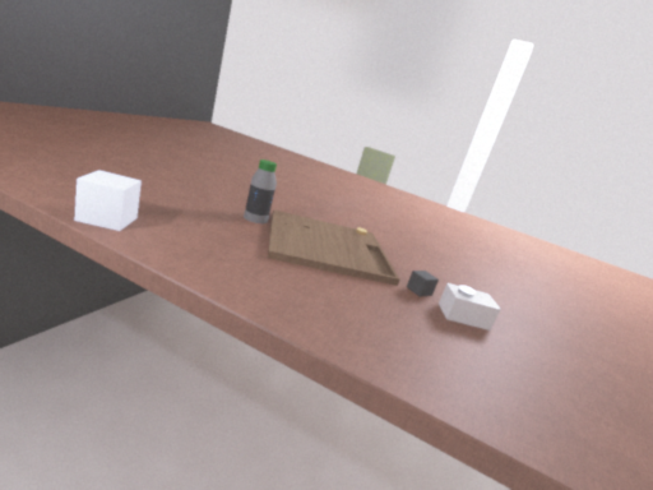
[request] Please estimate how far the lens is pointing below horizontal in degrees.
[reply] 20
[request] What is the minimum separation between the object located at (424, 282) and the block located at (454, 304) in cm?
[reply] 1.9
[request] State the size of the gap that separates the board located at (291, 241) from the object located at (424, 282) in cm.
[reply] 1.4
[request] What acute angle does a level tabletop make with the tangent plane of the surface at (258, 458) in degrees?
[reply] 0
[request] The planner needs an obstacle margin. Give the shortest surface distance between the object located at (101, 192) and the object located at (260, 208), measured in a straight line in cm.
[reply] 18.2
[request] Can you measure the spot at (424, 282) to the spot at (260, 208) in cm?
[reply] 30.3
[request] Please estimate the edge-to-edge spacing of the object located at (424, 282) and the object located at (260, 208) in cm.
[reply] 27.2
